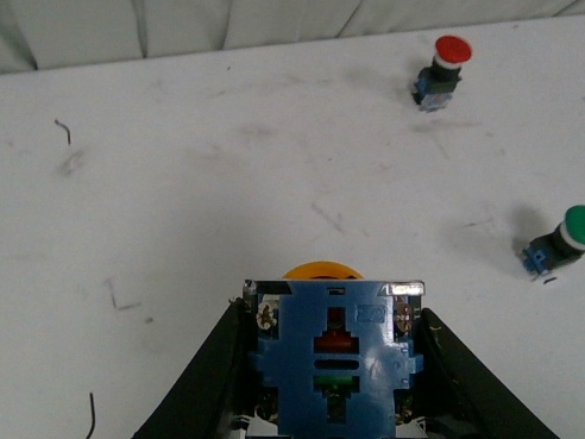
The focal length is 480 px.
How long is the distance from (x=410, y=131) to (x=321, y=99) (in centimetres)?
10.1

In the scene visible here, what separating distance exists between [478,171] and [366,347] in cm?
44.5

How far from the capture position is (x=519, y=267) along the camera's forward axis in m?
0.43

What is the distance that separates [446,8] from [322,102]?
20.5 centimetres

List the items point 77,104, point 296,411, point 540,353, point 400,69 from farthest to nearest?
point 400,69 > point 77,104 > point 540,353 > point 296,411

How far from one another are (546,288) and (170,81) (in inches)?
16.31

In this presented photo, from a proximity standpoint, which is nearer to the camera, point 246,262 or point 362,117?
point 246,262

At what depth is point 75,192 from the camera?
410 mm

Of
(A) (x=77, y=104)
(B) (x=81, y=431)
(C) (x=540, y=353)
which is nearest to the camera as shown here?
(B) (x=81, y=431)

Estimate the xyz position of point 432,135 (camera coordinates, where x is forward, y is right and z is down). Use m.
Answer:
(0.504, 0.149, -0.090)

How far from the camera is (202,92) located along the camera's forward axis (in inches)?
19.34

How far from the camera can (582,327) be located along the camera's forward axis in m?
0.41

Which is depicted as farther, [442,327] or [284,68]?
[284,68]

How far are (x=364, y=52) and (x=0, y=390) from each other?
0.49 metres

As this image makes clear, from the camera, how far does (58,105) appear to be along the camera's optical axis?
1.497ft

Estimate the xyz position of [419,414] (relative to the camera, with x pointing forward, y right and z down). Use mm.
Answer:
(86, 23, 35)

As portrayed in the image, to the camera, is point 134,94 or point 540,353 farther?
point 134,94

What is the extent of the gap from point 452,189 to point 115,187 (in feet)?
1.04

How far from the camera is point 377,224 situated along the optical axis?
0.43m

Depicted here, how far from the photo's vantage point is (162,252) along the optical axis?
1.286 feet

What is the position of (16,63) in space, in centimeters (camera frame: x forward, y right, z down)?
(45.7, -27.5, -15.5)

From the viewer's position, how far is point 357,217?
17.21 inches

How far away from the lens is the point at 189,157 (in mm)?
446
